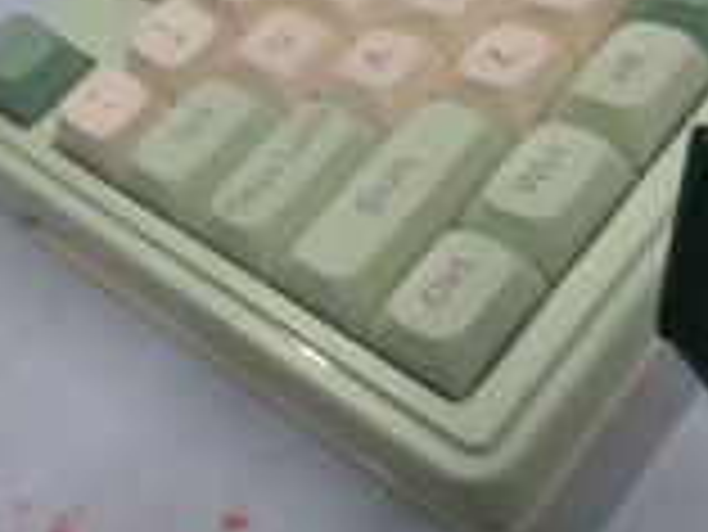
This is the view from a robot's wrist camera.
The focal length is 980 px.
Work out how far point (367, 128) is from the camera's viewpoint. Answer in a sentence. Measured from the camera, point (367, 128) is 16.3 centimeters away.
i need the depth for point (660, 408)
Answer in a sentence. The distance between the camera and point (660, 408) comes out to 15.4 centimeters.
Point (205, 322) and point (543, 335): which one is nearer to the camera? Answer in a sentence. Of point (205, 322) and point (543, 335), the shallower in depth is point (543, 335).
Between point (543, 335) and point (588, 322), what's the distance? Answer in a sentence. The estimated distance from point (588, 322) to point (543, 335) is 0.7 centimeters.
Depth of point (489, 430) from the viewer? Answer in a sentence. In this image, the depth of point (489, 430) is roughly 13.6 centimeters.
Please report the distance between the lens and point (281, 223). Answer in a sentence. The z-distance from the camera to point (281, 223) is 15.6 centimeters.
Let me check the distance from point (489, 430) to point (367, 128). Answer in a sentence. The actual distance between point (489, 430) and point (367, 128) is close to 5.6 centimeters.
